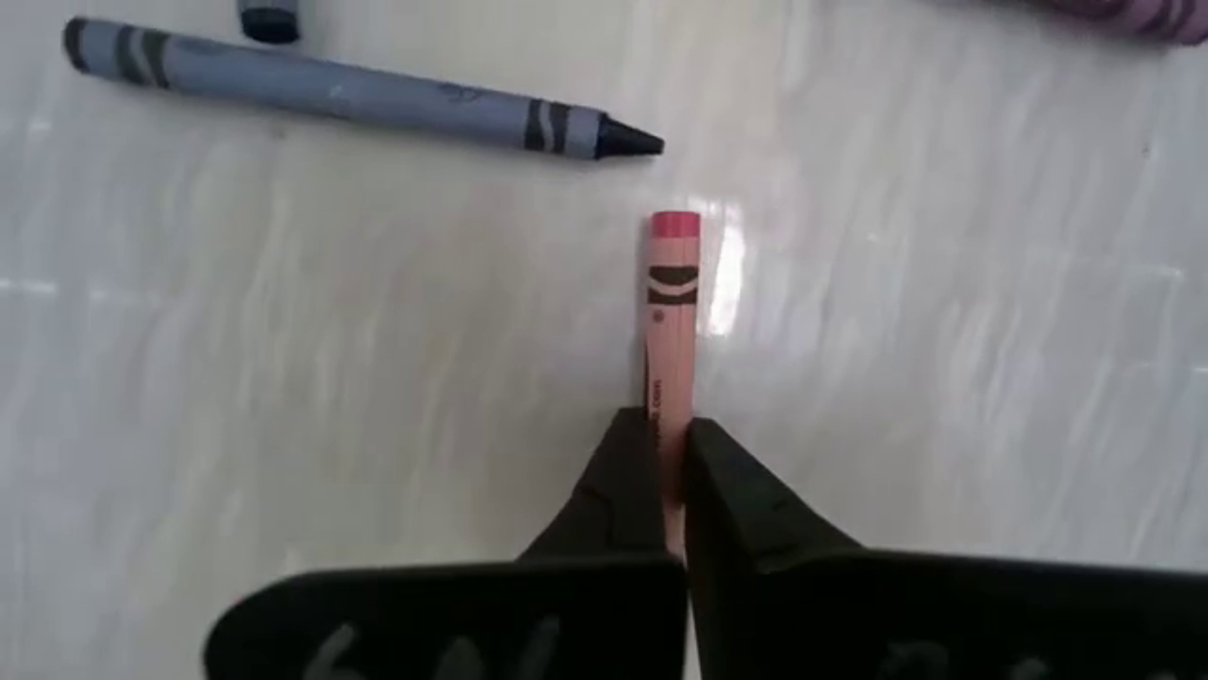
Q: right or left: to end up in the horizontal centre of the frame, which way does the grey-blue crayon at [361, 91] move? Answer in JSON.
A: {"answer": "right"}
Q: With the grey-blue crayon at [361, 91] as the reference, is the single pink crayon at [674, 305] to its left or right in the image? Answer in JSON.
A: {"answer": "right"}
Q: Should the single pink crayon at [674, 305] go down or up in the frame in order to reach the grey-blue crayon at [361, 91]? Answer in JSON.
A: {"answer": "up"}
